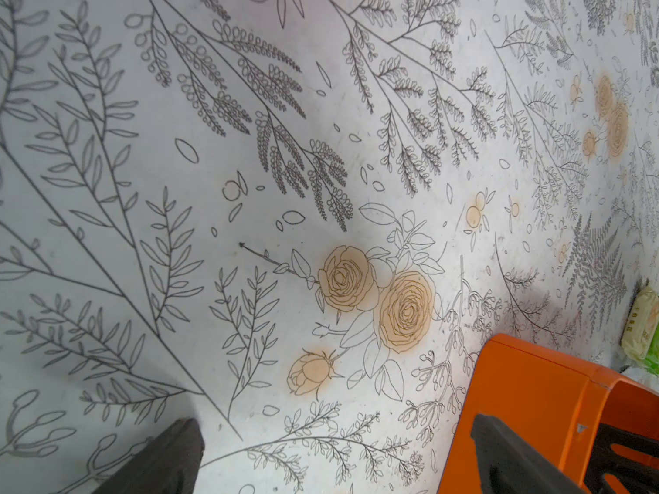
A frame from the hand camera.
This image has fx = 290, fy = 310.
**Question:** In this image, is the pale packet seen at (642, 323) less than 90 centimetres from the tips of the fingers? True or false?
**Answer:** True

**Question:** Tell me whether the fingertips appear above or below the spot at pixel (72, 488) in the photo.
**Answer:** Above

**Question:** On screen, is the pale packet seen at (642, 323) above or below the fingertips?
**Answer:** Above

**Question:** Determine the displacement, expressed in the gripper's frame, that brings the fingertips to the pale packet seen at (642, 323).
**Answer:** Right 33.9 centimetres; down 10.9 centimetres; forward 19.1 centimetres

